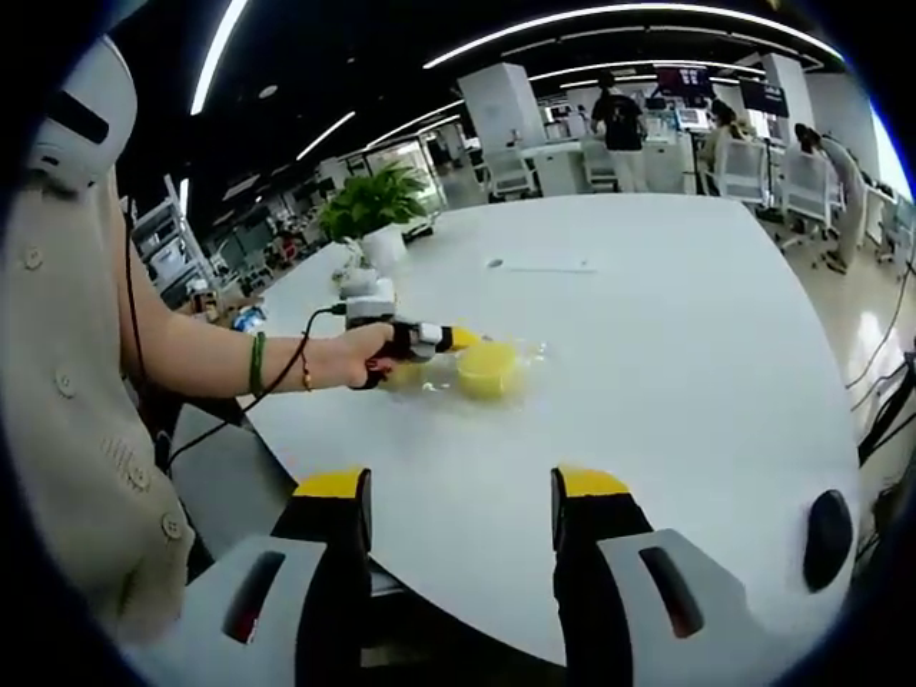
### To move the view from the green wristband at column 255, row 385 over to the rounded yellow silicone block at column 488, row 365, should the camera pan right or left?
right

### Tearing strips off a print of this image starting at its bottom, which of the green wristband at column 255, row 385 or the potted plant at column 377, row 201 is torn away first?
the green wristband

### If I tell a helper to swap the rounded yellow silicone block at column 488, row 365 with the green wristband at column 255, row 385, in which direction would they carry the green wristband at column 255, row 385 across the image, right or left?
right

